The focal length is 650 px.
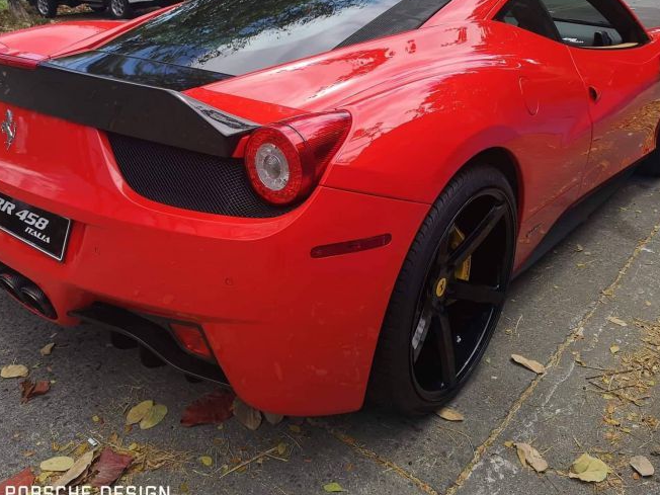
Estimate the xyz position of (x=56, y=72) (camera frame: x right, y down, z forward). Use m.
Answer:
(-0.77, -0.49, 1.80)

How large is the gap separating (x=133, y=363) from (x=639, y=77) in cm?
277

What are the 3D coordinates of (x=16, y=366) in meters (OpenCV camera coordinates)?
(-1.15, 0.44, 2.38)

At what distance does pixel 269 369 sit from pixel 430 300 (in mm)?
627

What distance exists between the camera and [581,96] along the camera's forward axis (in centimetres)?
268

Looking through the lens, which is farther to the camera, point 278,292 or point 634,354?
point 634,354

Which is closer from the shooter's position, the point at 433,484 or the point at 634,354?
the point at 433,484

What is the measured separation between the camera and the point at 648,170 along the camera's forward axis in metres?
4.46

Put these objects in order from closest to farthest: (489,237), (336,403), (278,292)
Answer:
(278,292) < (336,403) < (489,237)

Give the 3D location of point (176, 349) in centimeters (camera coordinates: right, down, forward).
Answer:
(-44, 29, 186)

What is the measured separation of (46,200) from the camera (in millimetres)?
1780

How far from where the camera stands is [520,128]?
88.3 inches

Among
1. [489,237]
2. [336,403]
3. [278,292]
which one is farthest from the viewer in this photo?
[489,237]

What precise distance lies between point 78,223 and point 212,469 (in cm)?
83

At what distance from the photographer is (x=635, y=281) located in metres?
3.18

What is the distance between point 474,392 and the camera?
2389 mm

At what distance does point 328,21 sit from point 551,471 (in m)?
1.66

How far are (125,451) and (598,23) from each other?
10.7 ft

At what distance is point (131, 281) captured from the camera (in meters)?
1.71

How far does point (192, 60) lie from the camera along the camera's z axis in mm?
2128

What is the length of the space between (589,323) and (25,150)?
2.29 meters

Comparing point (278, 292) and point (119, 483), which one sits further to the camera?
point (119, 483)

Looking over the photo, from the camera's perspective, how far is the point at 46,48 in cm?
254
